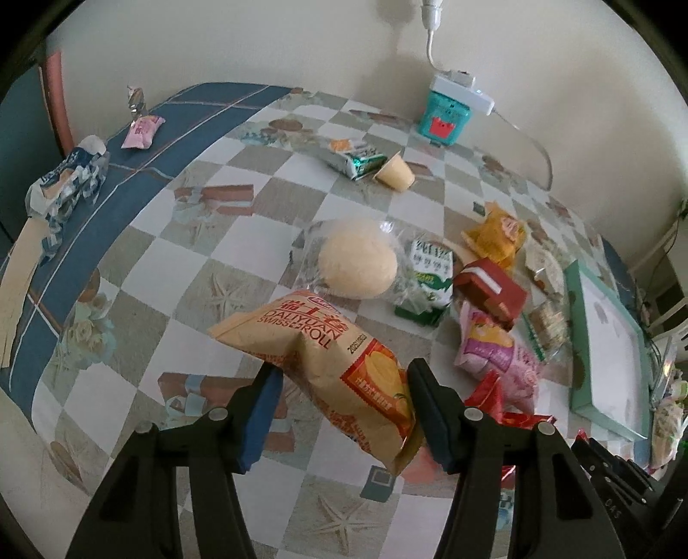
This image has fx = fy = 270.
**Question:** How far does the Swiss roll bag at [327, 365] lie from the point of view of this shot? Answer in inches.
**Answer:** 3.5

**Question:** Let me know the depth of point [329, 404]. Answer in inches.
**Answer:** 3.6

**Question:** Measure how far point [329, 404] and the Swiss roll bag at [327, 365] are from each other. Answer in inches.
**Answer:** 0.6

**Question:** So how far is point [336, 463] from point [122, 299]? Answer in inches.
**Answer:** 8.3

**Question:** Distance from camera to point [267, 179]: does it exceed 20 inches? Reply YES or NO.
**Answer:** NO.

